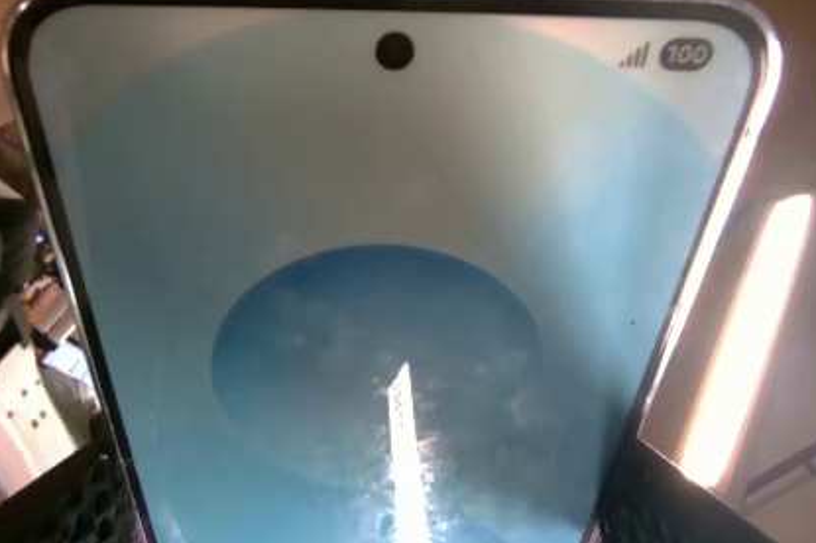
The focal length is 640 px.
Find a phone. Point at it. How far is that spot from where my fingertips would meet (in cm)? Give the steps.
Where the fingertips would meet: pixel (364, 465), depth ≈ 9.5 cm
Phone: pixel (390, 180), depth ≈ 7.0 cm
Forward = object depth − fingertip depth = 7.0 − 9.5 = -2.5 cm
Right of the fingertips ≈ 0.3 cm
Down from the fingertips ≈ -4.0 cm
Total distance = √(forward² + right² + down²) = √((-2.5)² + 0.3² + (-4.0)²) = 4.7 cm
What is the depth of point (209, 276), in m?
0.076
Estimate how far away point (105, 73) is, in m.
0.064
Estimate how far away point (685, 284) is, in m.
0.076
